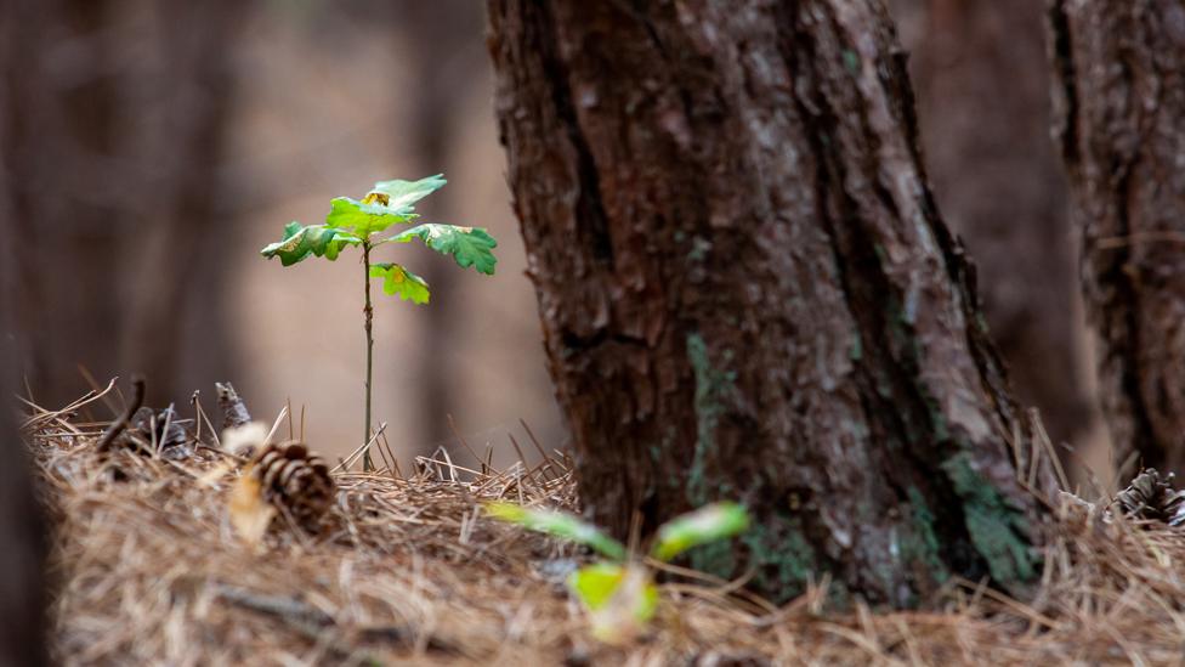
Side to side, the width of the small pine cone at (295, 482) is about 3.6 centimeters.
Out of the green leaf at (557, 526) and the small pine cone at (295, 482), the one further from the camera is the small pine cone.
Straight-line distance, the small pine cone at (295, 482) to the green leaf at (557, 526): 18.9 centimeters.
